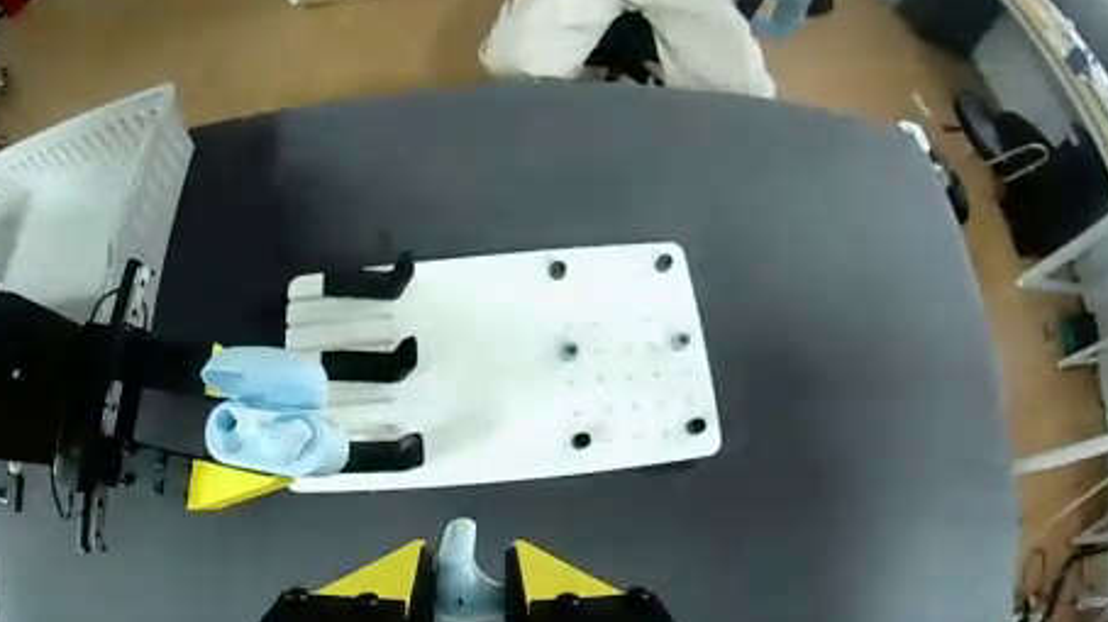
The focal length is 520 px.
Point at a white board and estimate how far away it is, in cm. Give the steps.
Pixel: (577, 374)
Endpoints: (487, 258), (509, 481)
Apparent size = √((509 − 487)² + (481 − 258)²) = 224 px
Physical size ≈ 15.7 cm
Depth = focal length × physical size / apparent size = 520 × 15.7 / 224 = 36.4 cm
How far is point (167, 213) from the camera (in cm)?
39.2
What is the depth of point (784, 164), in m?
0.394
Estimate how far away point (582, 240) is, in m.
0.377
